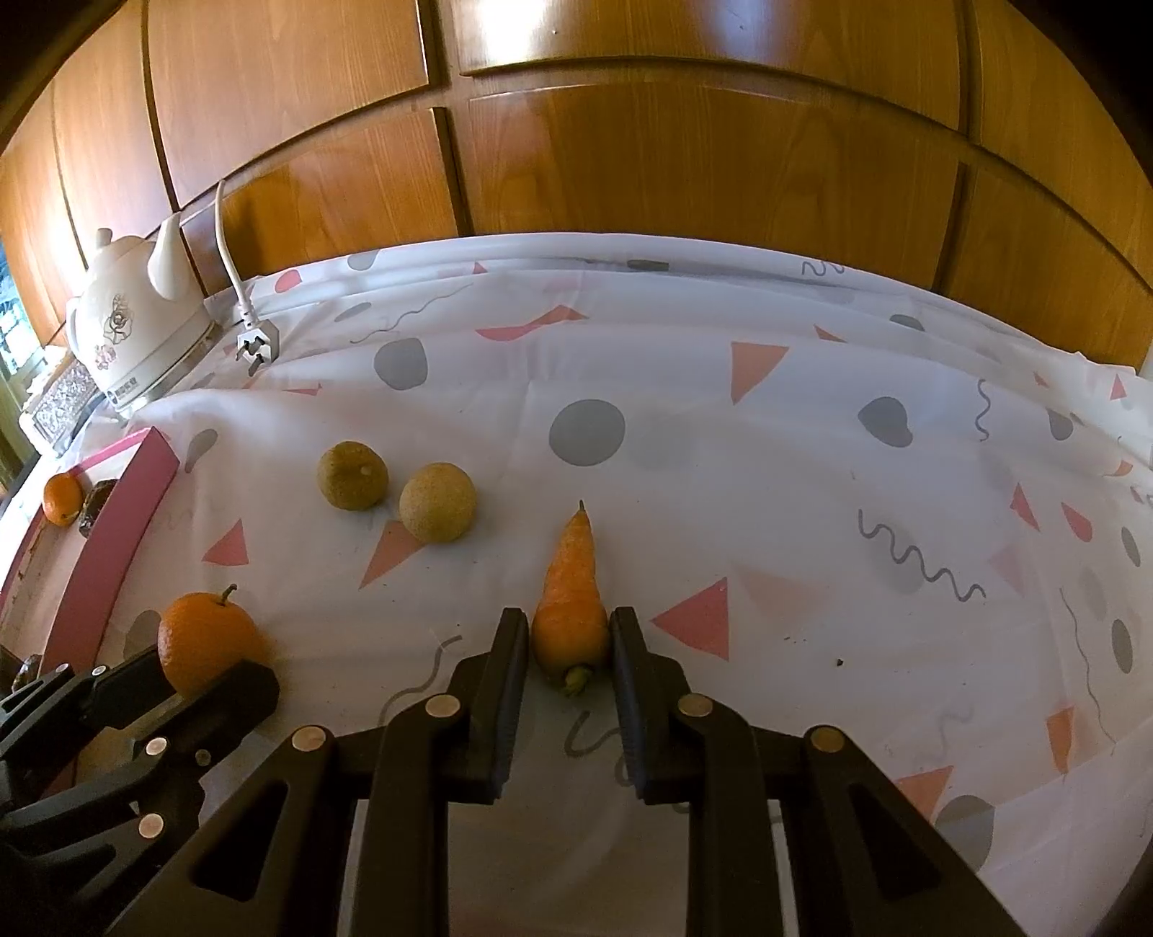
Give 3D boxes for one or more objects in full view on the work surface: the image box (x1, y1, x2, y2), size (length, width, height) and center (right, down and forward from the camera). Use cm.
- brown round fruit: [399, 463, 476, 543], [2.4, 2.3, 1.7], [-4.5, 1.3, 14.3] cm

